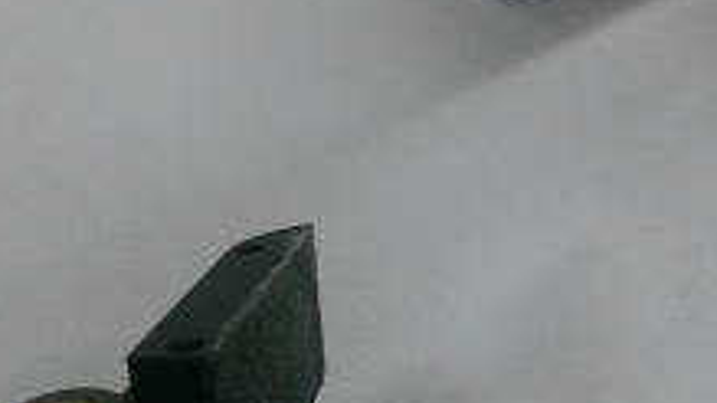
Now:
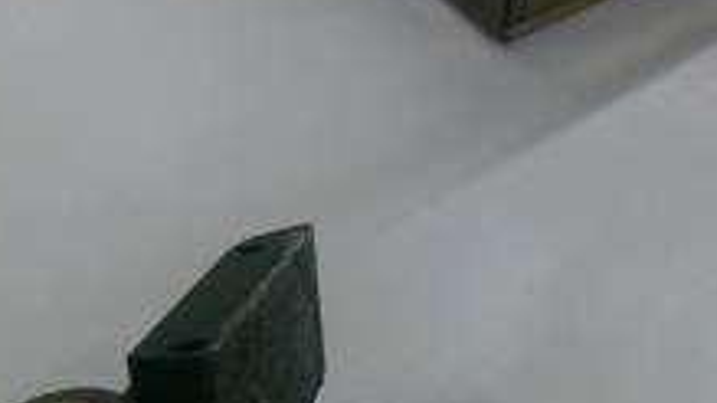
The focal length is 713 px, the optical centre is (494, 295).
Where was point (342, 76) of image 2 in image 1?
[347, 23]
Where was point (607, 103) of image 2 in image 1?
[606, 52]
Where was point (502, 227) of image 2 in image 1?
[509, 168]
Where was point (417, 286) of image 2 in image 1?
[429, 222]
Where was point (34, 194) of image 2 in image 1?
[48, 131]
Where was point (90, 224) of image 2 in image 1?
[105, 160]
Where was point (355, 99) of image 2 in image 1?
[361, 45]
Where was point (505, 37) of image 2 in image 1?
out of view
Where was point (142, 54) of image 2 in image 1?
out of view
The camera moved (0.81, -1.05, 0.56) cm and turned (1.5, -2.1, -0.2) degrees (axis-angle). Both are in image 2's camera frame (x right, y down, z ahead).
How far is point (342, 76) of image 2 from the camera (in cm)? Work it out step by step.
Match in image 1: (347, 23)
Lens distortion: small
Without the rotation = (347, 23) rotated by (-1.5, 2.1, 0.2) degrees = (376, 45)
Shift in x = 376 - 342 = 34 px
Pixels from centre = 376 - 494 = -118 px
Depth = (focal length · move right - pixels from centre · move ahead) / shift = (713 · 0.81 - (-118) · 0.56) / 34 = (577.53 - (-66.08)) / 34 = 643.61 / 34 = 18.9 cm
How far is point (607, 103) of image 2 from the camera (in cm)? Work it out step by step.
Match in image 1: (606, 52)
Lens distortion: small
Without the rotation = (606, 52) rotated by (-1.5, 2.1, 0.2) degrees = (633, 72)
Shift in y = 72 - 103 = -31 px
Pixels from centre = 72 - 295 = -223 px
Depth = (focal length · move down - pixels from centre · move ahead) / shift = (713 · (-1.05) - (-223) · 0.56) / (-31) = (-748.65 - (-124.88)) / (-31) = -623.77 / (-31) = 20.1 cm
